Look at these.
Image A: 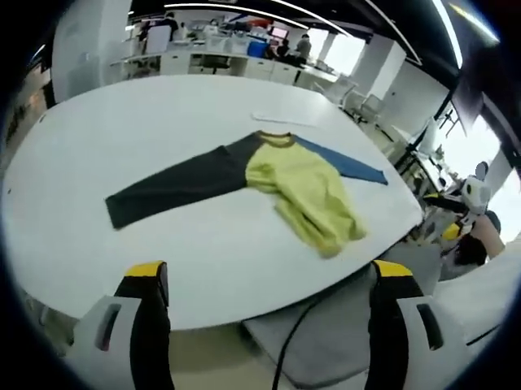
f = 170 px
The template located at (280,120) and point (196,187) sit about 45.8 centimeters from each other.
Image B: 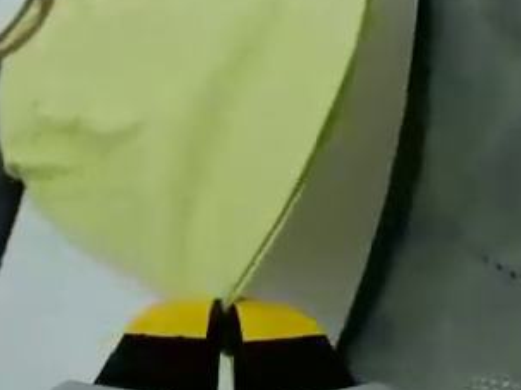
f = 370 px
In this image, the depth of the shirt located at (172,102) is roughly 24.6 centimeters.
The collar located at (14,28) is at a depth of 33.3 centimeters.
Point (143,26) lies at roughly 28.7 centimeters from the camera.
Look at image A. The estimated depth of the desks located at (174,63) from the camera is 149.6 centimeters.
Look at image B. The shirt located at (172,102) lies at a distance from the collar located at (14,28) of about 28.2 centimeters.
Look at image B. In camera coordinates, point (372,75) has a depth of 23.6 centimeters.
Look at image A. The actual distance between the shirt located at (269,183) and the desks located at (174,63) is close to 227.2 centimeters.
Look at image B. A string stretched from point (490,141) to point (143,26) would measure 29.4 centimeters.
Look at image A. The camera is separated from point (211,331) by 19.8 centimeters.
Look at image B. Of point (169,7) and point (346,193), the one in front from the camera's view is point (346,193).
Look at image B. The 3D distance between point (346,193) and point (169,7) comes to 22.8 centimeters.
